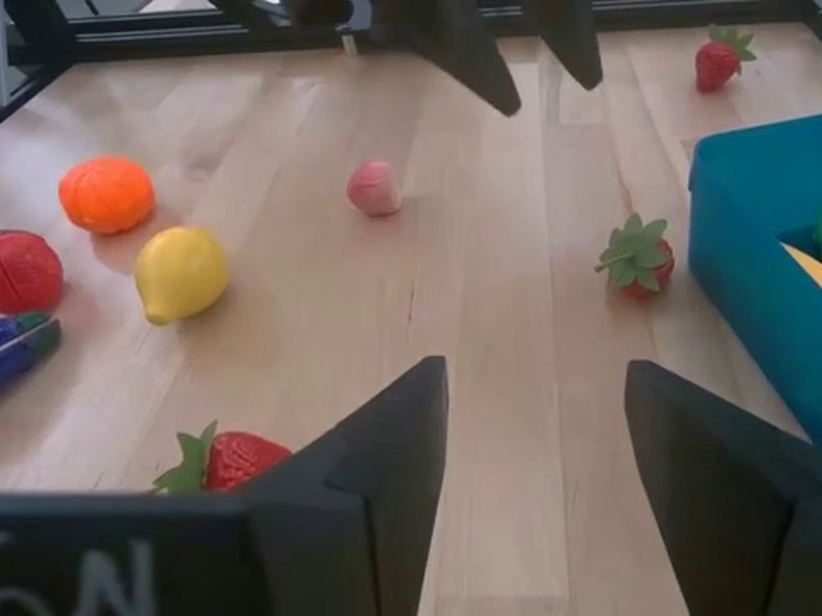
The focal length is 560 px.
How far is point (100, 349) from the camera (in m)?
0.292
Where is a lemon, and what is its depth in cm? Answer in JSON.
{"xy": [180, 272], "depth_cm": 28.0}
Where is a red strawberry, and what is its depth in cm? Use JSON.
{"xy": [720, 57], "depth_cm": 41.4}
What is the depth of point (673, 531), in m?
0.087
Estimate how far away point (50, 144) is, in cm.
45.2
